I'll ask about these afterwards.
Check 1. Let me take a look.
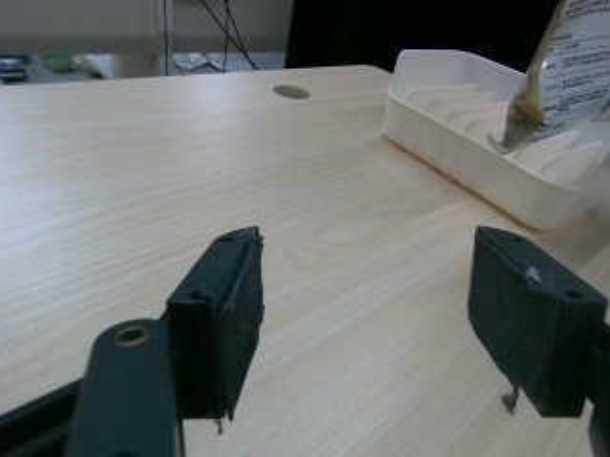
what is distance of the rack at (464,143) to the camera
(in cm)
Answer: 38.0
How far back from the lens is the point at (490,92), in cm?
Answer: 47.6
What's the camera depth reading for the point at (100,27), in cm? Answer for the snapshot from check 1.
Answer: 139.5
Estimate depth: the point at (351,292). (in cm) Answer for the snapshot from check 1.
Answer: 26.7
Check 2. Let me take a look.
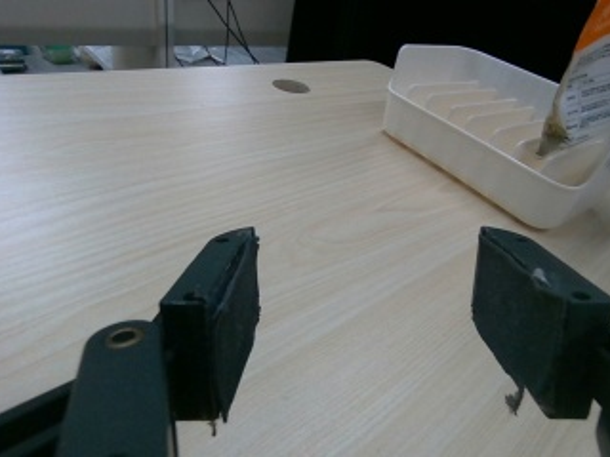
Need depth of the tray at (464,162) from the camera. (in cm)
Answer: 38.5
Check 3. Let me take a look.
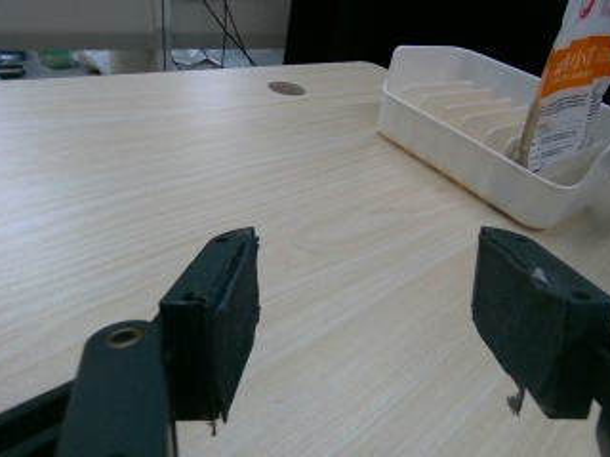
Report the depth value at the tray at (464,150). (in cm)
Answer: 37.5
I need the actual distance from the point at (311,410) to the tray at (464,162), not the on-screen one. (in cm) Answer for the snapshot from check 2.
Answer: 28.3
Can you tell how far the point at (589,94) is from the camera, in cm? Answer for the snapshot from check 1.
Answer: 23.9
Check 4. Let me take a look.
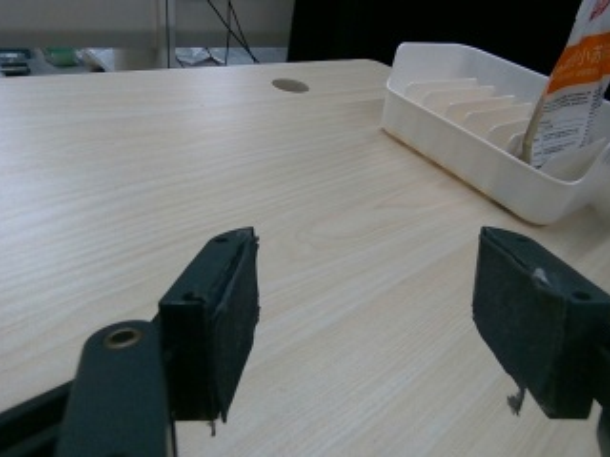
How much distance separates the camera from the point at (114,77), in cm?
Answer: 48.5
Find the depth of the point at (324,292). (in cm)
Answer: 25.9
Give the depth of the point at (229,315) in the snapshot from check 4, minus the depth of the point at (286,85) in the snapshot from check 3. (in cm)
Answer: -48.9
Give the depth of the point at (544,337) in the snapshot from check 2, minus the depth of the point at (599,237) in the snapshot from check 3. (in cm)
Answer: -29.6
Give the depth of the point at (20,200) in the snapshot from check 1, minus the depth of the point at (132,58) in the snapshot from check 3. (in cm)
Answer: -134.5
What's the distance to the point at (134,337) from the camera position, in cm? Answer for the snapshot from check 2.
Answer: 6.7
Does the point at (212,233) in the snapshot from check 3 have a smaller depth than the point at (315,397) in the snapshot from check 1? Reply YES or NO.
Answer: NO
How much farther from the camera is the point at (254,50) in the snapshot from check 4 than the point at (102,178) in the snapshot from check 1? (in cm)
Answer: 148.9
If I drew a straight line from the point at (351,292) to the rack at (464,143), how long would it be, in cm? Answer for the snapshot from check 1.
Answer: 20.5
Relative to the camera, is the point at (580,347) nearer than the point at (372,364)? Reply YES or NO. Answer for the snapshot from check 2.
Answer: YES
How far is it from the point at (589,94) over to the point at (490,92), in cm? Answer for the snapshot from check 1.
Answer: 25.4
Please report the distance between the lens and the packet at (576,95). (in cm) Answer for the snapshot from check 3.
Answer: 33.3
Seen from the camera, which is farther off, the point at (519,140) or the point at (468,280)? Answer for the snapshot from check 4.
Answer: point at (519,140)
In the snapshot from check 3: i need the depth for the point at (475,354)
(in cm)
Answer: 23.6
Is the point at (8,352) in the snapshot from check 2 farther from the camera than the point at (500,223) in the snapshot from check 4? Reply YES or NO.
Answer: NO
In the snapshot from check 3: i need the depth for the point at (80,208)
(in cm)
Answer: 29.5
